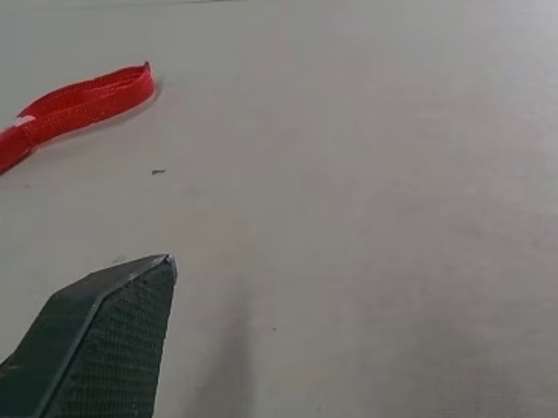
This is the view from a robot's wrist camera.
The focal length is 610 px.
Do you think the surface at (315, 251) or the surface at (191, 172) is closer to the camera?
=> I'd say the surface at (315, 251).
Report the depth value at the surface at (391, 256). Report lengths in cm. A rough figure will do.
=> Its depth is about 15 cm.
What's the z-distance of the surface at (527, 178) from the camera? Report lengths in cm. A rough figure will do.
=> Looks like 16 cm.
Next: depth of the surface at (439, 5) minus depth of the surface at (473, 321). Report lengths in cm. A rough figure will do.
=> It's 13 cm farther away.
